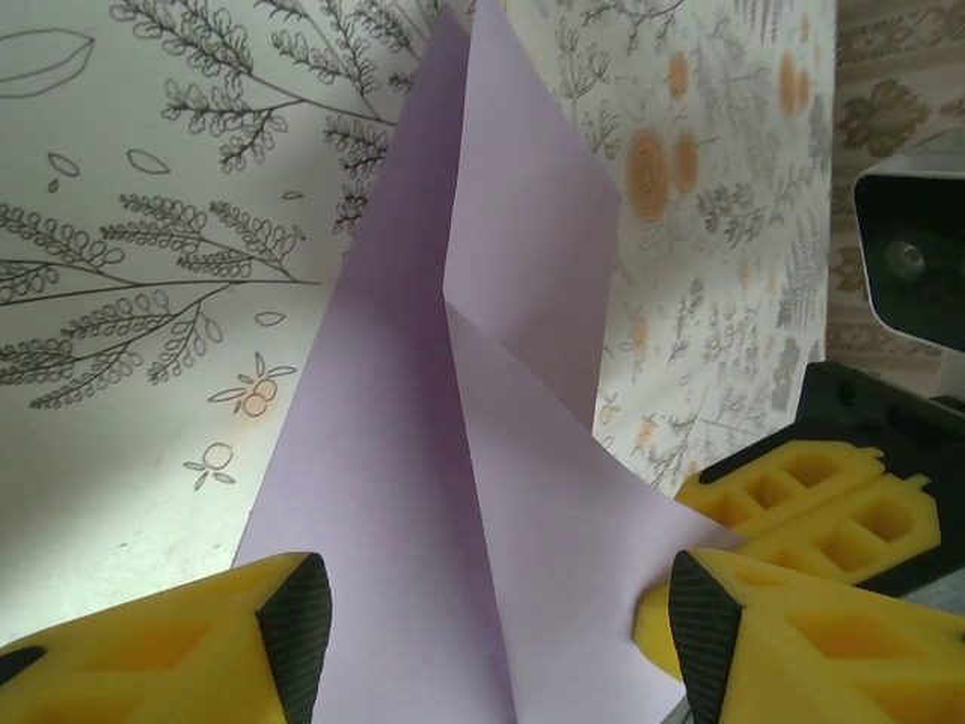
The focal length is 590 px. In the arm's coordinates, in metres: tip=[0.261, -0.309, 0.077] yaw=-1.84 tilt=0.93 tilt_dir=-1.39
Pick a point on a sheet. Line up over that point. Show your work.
Sheet: at (453, 451)
Spot straight below the gripper: (287, 500)
Offset right in the picture ≈ 0.054 m
Offset up in the picture ≈ 0.001 m
Picture right, in the arm's axes = (cos(yaw), sin(yaw)) = (cos(-1.84), sin(-1.84)) = (-0.266, -0.964)
Picture up, in the arm's axes = (-sin(yaw), cos(yaw)) = (0.964, -0.266)
Move = offset right × picture right + offset up × picture up = 0.054 × (-0.266, -0.964) + 0.001 × (0.964, -0.266) = (-0.013, -0.052) m
Goal = tip + move = (0.261, -0.309) + (-0.013, -0.052) = (0.248, -0.361) m
Distance to move = √((-0.013)² + (-0.052)²) = 0.054 m
Already lined up (within 0.02 m)? 0.054 ≥ 0.02, so no
